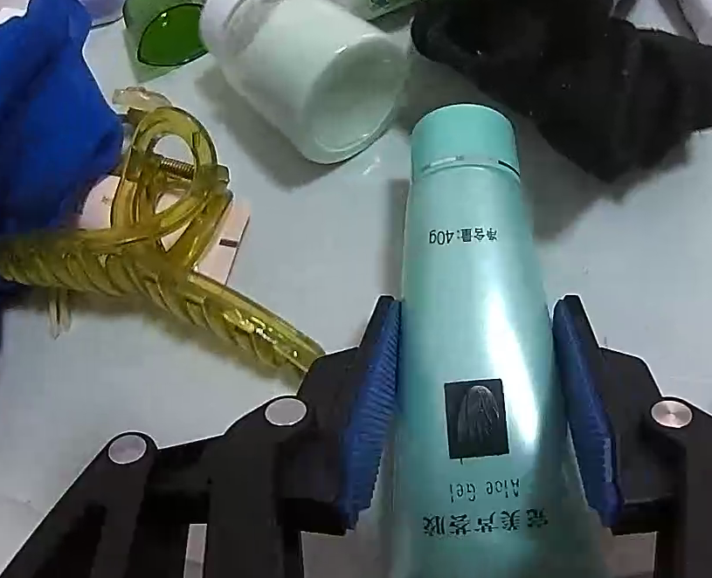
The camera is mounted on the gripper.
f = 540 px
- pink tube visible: no
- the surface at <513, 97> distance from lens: 5.0 inches
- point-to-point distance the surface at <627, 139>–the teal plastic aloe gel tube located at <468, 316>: 2.5 inches
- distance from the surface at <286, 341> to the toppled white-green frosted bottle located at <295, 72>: 2.7 inches
